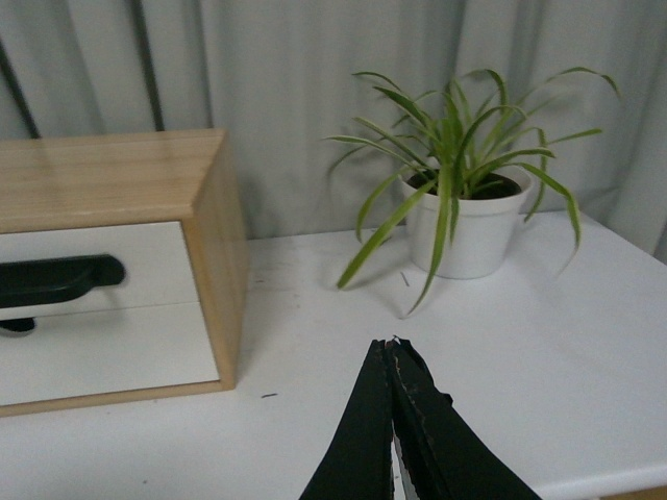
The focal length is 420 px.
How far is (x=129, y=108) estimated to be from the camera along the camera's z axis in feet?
1.83

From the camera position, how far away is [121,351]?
0.39 m

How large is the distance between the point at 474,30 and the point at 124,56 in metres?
0.47

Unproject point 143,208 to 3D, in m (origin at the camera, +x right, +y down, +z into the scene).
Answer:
(-0.149, -0.036, 0.323)

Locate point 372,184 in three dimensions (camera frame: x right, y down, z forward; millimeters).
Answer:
(64, -117, 691)

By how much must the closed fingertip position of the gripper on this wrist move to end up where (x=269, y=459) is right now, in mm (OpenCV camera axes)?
(-65, 161, 268)

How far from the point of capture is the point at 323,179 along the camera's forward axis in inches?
26.44

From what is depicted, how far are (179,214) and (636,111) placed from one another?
733mm

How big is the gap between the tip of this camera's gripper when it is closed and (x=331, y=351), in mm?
398

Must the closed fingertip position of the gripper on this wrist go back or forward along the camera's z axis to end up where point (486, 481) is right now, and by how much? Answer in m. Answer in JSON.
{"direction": "back", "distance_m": 0.040}

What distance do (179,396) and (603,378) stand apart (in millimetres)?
450

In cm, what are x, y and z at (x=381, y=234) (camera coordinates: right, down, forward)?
(6.1, -2.6, 53.2)

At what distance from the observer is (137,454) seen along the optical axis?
375 millimetres

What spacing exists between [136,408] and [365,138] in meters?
0.48

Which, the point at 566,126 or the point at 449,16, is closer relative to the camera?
the point at 449,16

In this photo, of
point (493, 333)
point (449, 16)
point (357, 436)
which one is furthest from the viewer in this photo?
point (449, 16)

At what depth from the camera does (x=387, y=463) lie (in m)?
0.06

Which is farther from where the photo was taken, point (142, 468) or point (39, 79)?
point (39, 79)

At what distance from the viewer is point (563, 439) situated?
1.241 ft

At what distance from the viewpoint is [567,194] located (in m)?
0.52

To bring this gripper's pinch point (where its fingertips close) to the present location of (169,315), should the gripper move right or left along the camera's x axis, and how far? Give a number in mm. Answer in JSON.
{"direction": "left", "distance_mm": 157}

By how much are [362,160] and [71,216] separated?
1.451 ft

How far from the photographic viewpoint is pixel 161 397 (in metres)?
0.43

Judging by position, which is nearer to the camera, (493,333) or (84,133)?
(493,333)

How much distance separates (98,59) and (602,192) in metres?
0.83

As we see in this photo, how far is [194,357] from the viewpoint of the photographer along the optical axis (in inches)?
16.03

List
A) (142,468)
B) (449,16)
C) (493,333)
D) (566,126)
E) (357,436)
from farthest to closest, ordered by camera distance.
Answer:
(566,126) > (449,16) > (493,333) > (142,468) > (357,436)
